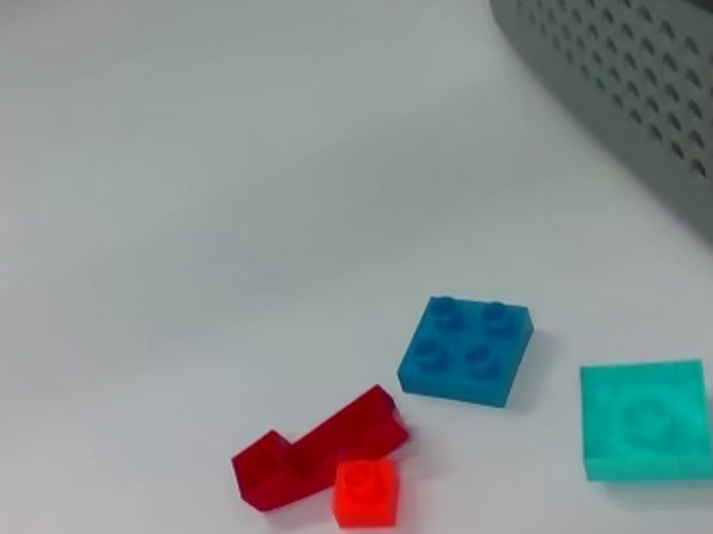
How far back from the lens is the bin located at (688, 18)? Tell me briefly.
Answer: Depth: 302 millimeters.
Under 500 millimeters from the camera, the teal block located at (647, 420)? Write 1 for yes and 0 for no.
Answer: 1
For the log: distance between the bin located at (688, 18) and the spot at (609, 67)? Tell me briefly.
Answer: Looks like 59 millimeters.
